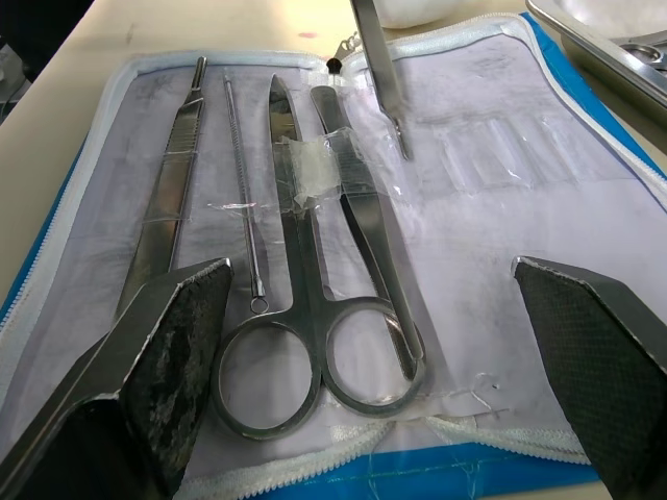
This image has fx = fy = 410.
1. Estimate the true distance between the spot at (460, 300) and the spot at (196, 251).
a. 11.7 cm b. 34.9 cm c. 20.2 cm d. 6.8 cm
d
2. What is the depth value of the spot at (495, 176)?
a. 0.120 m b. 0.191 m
a
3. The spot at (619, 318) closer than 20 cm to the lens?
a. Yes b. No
a
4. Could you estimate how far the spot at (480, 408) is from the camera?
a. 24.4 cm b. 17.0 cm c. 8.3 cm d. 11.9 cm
c
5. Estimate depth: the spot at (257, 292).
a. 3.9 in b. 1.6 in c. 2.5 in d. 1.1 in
a
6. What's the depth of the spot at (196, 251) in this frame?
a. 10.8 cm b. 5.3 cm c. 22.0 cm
a
